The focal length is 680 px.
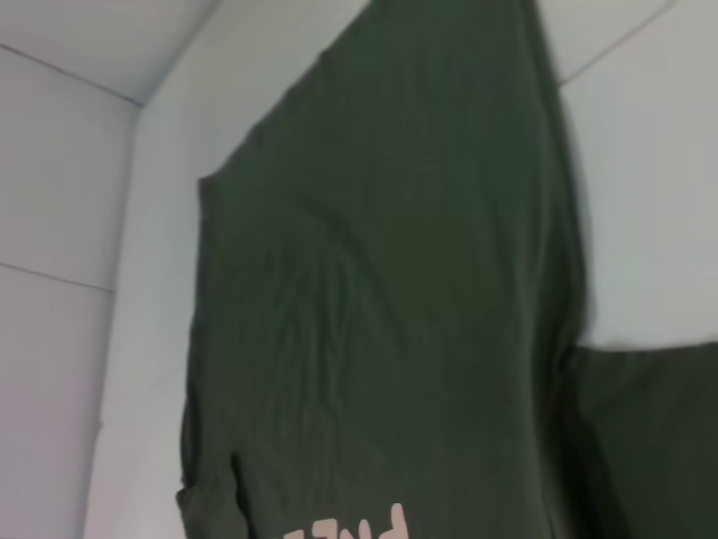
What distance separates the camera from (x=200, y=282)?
0.840 metres

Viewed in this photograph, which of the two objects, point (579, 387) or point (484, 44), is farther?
point (484, 44)

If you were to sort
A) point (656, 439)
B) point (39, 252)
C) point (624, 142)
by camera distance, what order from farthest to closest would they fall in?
1. point (39, 252)
2. point (624, 142)
3. point (656, 439)

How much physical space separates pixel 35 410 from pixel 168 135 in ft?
1.554

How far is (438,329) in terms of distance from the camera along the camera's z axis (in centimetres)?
46.7

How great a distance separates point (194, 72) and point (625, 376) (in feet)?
3.080

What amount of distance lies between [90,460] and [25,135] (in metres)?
0.562

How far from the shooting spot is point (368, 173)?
594 mm

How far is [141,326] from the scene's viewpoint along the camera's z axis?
98.6cm

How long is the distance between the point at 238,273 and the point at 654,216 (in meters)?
0.498

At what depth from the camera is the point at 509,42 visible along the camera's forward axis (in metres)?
0.488

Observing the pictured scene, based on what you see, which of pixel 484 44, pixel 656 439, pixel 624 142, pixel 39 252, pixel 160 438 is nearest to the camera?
pixel 656 439

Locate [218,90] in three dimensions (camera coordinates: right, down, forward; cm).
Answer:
(-21.2, -26.2, 98.4)

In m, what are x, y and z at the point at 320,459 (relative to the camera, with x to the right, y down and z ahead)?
(-0.036, 0.149, 0.540)

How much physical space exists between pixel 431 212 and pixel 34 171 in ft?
2.954

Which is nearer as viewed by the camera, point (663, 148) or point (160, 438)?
point (663, 148)

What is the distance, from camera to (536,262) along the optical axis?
408 millimetres

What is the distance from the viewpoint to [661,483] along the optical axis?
12.51 inches

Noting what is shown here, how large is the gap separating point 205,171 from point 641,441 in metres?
0.737

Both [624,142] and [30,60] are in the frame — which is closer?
[624,142]

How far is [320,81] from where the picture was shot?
0.721 meters

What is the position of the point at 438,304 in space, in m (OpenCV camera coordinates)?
(0.051, 0.023, 0.474)

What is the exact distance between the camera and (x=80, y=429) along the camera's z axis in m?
1.041
